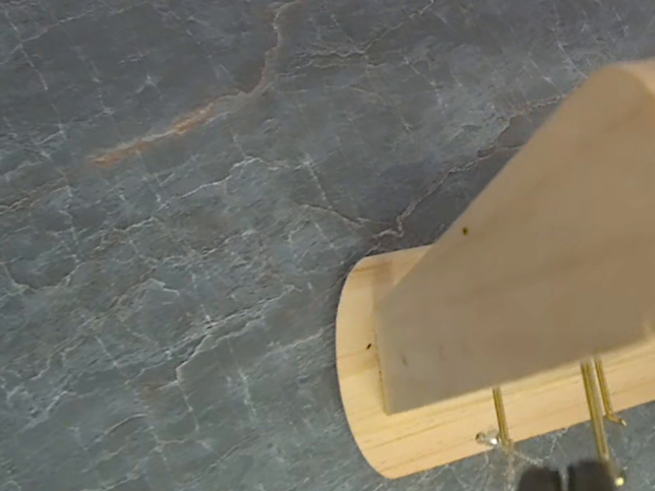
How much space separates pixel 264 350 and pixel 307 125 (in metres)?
0.10

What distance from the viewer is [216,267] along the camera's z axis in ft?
1.11

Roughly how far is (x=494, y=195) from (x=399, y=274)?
0.724 ft

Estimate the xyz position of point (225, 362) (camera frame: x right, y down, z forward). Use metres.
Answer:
(-0.038, 0.044, 0.333)

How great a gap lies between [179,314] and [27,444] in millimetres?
65

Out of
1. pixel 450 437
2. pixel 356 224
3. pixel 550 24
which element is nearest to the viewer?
pixel 450 437

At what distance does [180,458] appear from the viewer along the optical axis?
1.071ft

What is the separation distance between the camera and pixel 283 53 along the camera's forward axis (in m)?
0.36

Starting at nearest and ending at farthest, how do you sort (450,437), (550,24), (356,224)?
(450,437), (356,224), (550,24)

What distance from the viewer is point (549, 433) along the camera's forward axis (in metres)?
0.33

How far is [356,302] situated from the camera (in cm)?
32.4

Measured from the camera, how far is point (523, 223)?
9.4cm

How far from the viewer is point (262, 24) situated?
36.3cm

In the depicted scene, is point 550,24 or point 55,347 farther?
point 550,24

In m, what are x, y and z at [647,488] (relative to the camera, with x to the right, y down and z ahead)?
(0.151, 0.110, 0.319)

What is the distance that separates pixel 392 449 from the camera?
31.4 cm

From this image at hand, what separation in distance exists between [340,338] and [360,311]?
0.01 m

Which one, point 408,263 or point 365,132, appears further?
point 365,132

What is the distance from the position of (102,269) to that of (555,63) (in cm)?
23.7

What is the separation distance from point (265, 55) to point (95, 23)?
0.251 feet

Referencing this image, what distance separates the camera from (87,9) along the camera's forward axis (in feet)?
1.19

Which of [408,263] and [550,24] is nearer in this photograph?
[408,263]

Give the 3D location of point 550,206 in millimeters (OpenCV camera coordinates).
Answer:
(27, -4, 83)
